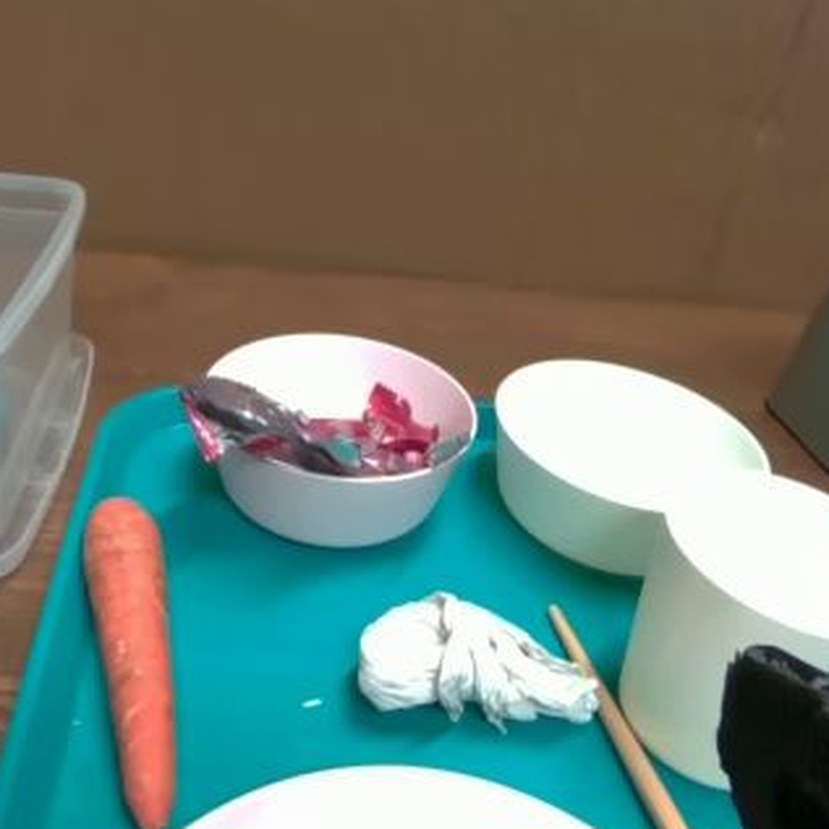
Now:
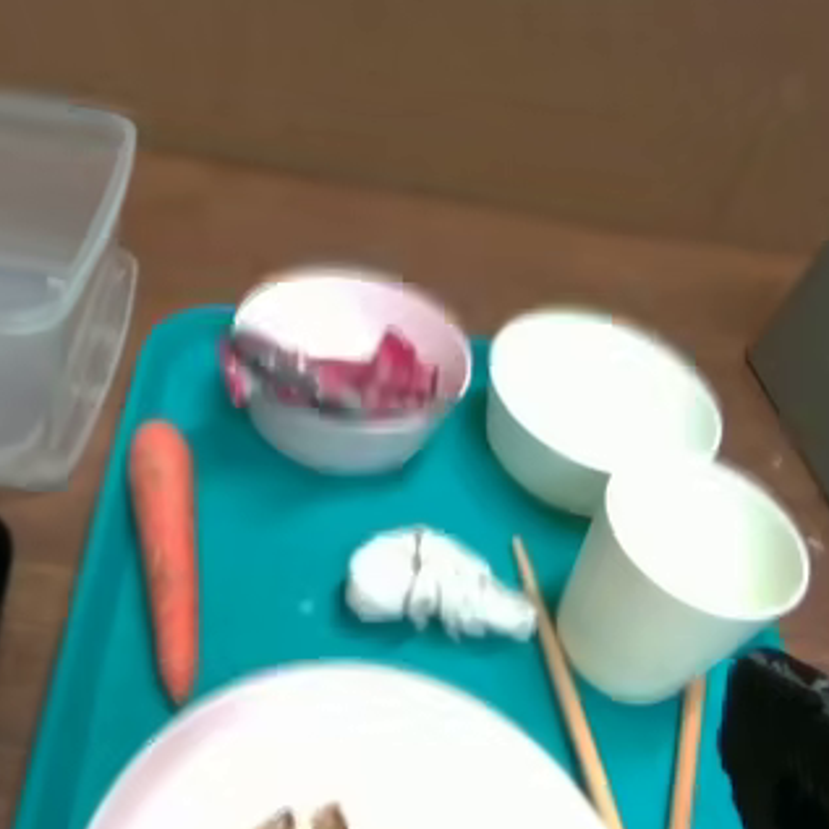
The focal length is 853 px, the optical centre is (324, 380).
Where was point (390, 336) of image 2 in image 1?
[382, 389]
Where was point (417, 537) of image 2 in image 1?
[439, 603]
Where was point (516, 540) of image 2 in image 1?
[554, 609]
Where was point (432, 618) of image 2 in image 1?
[469, 701]
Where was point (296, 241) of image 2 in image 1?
[269, 323]
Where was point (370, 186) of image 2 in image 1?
[342, 271]
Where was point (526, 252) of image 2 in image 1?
[515, 321]
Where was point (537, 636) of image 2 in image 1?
[600, 715]
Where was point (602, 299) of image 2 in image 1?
[604, 358]
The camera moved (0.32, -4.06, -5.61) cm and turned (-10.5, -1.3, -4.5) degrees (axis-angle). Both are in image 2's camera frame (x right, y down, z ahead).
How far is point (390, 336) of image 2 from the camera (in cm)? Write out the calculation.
In image 1: (382, 389)
Lens distortion: small
With the camera's turn undone = (382, 389) rotated by (10.5, 1.3, 4.5) degrees = (408, 237)
Disparity in y = 237 - 336 = -99 px
Pixels from centre = 237 - 380 = -143 px
Depth = (focal length × move down - pixels from centre × move ahead) / disparity = (853 × (-4.06) - (-143) × (-5.61)) / (-99) = (-3463.18 - 802.23) / (-99) = -4265.41 / (-99) = 43.1 cm
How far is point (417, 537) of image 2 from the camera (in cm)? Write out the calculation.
In image 1: (439, 603)
Lens distortion: small
With the camera's turn undone = (439, 603) rotated by (10.5, 1.3, 4.5) degrees = (444, 451)
Disparity in y = 451 - 537 = -86 px
Pixels from centre = 451 - 380 = 71 px
Depth = (focal length × move down - pixels from centre × move ahead) / disparity = (853 × (-4.06) - 71 × (-5.61)) / (-86) = (-3463.18 - (-398.31)) / (-86) = -3064.87 / (-86) = 35.6 cm
